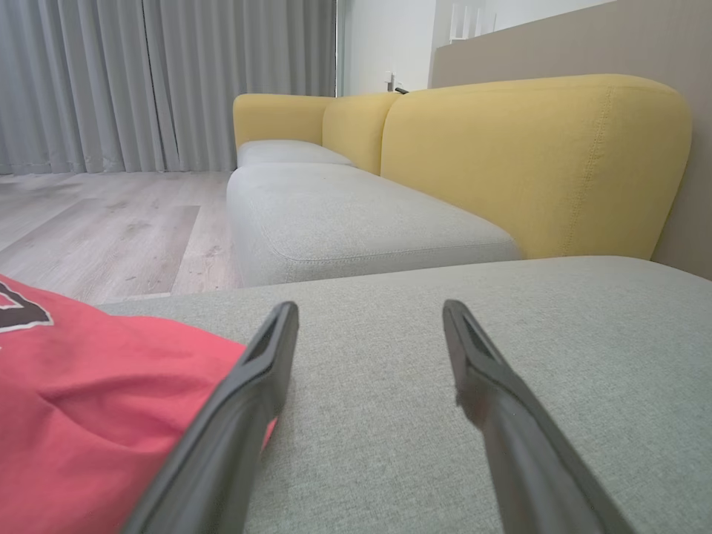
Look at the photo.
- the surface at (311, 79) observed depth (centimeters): 343
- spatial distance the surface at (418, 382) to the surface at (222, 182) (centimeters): 297
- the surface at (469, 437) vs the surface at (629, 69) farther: surface at (629, 69)
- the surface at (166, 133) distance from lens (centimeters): 322
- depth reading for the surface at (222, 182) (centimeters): 292
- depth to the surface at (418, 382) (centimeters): 27
